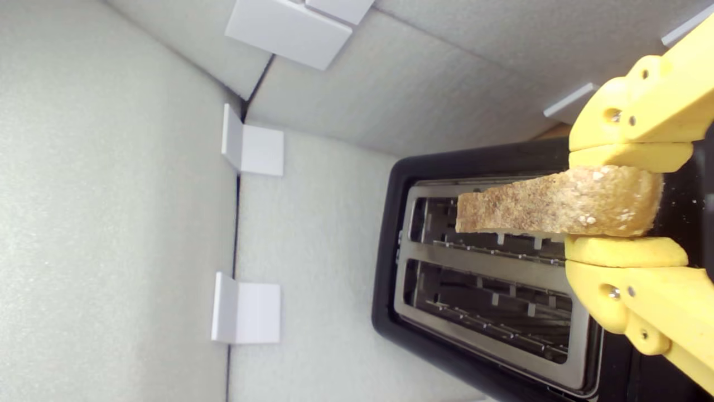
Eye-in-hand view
The camera is separated from the surface at (189, 202) by 472 millimeters.
From the lens, the surface at (333, 373) is about 554 millimeters away.
The camera sees the surface at (535, 83) at a depth of 569 millimeters.
Seen from the camera, the surface at (120, 352) lies at a depth of 346 millimeters.
Of the pair the surface at (151, 148) and the surface at (341, 185), the one farther out is the surface at (341, 185).
The distance of the surface at (189, 202) from the surface at (120, 352) is about 178 millimeters.
